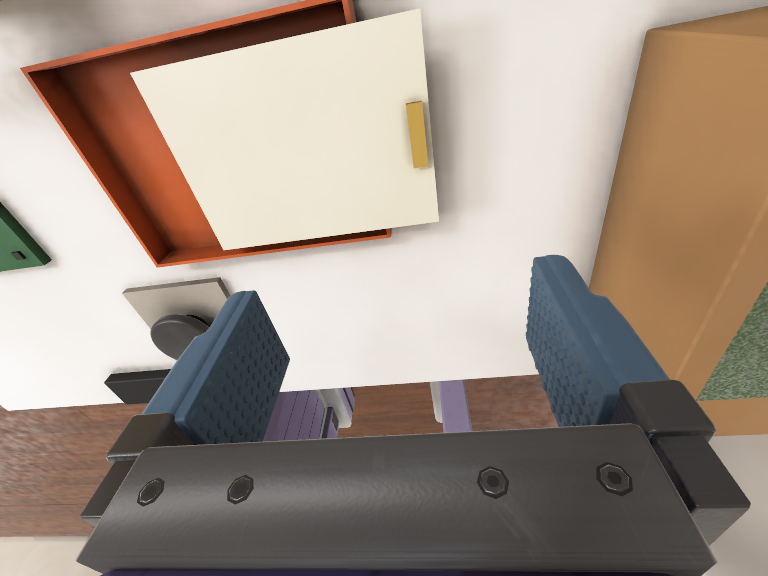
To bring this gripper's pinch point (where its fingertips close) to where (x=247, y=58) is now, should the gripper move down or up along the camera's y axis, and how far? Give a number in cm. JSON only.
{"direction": "up", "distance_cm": 14.7}

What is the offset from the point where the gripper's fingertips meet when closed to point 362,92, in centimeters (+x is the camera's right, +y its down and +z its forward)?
(-1.7, -13.1, 8.8)

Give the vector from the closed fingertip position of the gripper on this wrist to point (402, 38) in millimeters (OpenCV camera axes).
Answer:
(6, -152, 70)

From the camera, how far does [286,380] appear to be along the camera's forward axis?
0.464 meters

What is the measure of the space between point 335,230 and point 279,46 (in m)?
0.123

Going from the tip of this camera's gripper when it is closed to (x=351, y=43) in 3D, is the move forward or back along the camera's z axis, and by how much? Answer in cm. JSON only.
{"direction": "forward", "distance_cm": 7.2}

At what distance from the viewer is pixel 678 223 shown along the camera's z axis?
0.212m

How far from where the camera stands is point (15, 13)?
234 mm

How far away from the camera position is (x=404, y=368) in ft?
1.435

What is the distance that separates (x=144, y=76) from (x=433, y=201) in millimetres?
202

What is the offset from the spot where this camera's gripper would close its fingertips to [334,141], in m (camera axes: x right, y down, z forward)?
(-0.037, -0.109, 0.106)

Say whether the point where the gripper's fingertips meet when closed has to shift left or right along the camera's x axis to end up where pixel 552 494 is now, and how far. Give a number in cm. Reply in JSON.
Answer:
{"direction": "right", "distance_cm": 2.1}

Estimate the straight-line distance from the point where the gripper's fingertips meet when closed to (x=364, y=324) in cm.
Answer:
26.6

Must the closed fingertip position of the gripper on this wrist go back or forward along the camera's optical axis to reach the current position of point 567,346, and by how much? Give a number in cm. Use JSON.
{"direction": "back", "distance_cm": 4.1}

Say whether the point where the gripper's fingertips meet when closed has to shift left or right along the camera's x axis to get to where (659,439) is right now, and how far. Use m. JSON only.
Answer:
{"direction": "right", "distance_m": 0.045}

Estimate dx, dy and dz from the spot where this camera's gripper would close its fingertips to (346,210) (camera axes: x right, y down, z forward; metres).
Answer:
(-0.033, -0.069, 0.137)

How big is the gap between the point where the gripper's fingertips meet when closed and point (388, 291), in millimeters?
232

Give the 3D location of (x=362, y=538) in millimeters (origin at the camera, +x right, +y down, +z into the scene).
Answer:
(-3, 38, 53)

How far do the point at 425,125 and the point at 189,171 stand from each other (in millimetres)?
171

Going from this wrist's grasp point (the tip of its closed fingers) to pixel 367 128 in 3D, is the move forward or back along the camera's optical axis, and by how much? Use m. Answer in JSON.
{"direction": "forward", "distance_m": 0.100}
